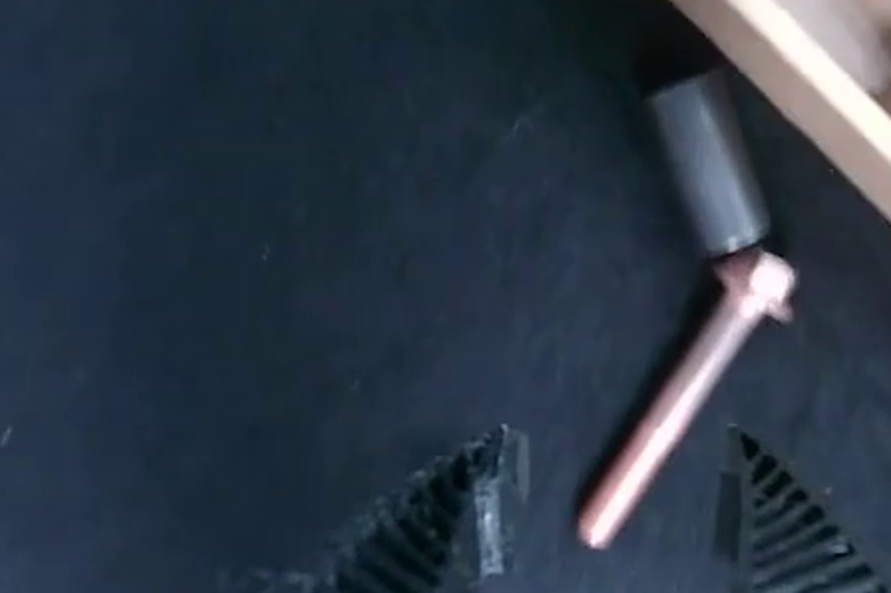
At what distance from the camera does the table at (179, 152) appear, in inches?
7.8in

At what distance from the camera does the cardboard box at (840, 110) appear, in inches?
6.1in

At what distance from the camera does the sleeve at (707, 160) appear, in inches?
7.5in

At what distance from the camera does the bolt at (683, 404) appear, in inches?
8.0in

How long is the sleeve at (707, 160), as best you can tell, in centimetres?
3.8cm

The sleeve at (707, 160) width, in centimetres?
1.6cm

